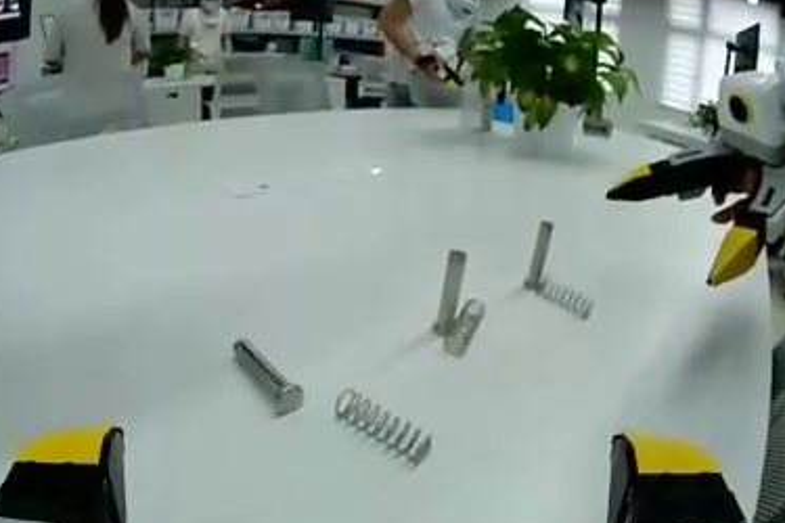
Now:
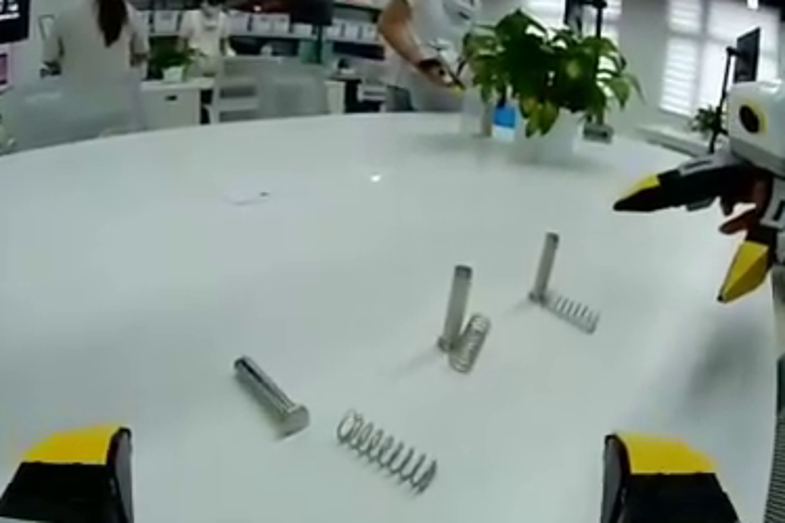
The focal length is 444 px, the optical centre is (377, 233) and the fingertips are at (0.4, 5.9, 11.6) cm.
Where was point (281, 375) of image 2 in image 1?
[277, 356]
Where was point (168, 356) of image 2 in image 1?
[168, 343]
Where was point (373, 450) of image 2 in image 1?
[370, 426]
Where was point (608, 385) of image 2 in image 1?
[601, 371]
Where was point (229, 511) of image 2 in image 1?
[226, 488]
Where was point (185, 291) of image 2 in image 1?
[185, 281]
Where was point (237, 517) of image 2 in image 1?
[234, 494]
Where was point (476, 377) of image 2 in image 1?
[470, 361]
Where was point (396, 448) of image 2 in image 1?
[393, 423]
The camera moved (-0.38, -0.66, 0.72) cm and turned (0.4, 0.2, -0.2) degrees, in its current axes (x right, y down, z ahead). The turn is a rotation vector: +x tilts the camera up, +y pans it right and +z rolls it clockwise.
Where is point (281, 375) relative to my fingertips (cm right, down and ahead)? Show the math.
In image 1: (277, 356)
Lens distortion: too large to triangulate
Depth by eye ≈ 24.8 cm
Right of the camera ≈ -5.7 cm
Down from the camera ≈ 8.4 cm
From the fingertips = (right, down, depth) − fingertips = (-5.7, 8.4, 24.8) − (0.4, 5.9, 11.6) = (-6.1, 2.5, 13.2) cm
Is that point where the fingertips would close? no
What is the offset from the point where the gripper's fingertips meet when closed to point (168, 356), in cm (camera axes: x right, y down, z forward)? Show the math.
In image 1: (168, 343)
Lens distortion: too large to triangulate
Depth by eye ≈ 24.8 cm
Right of the camera ≈ -13.1 cm
Down from the camera ≈ 7.7 cm
From the fingertips = (right, down, depth) − fingertips = (-13.1, 7.7, 24.8) − (0.4, 5.9, 11.6) = (-13.5, 1.8, 13.2) cm
Is that point where the fingertips would close? no
